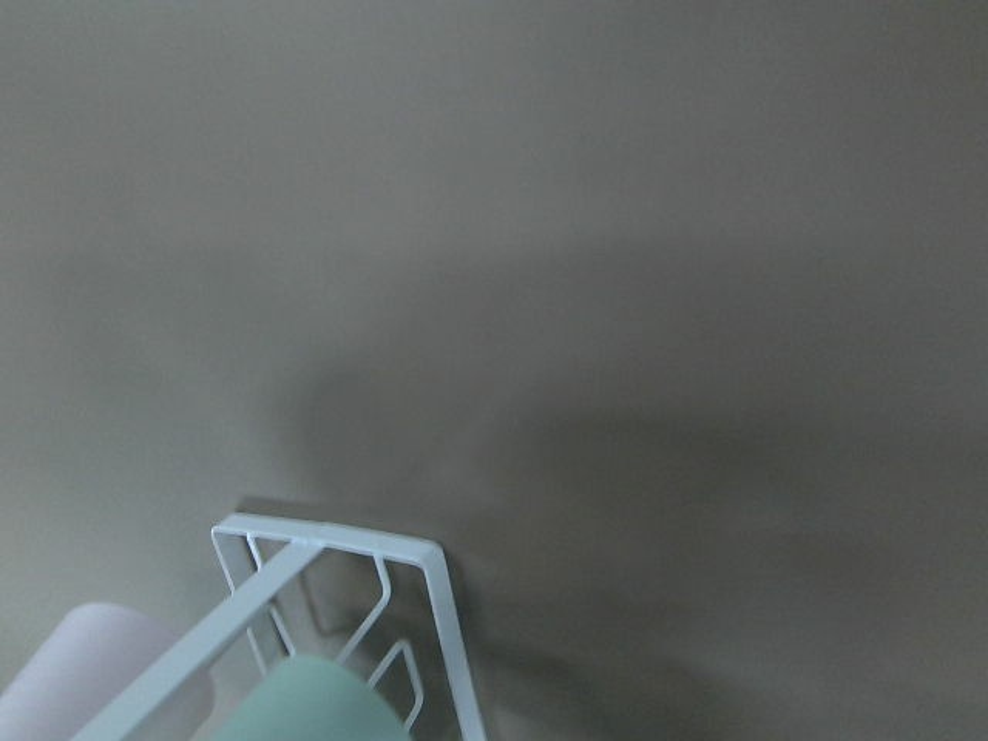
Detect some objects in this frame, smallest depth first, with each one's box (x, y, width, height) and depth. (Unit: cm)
1. green cup: [211, 655, 200, 86]; 24.4 cm
2. light purple cup: [0, 604, 215, 137]; 28.4 cm
3. white metal rack: [73, 514, 413, 227]; 37.3 cm

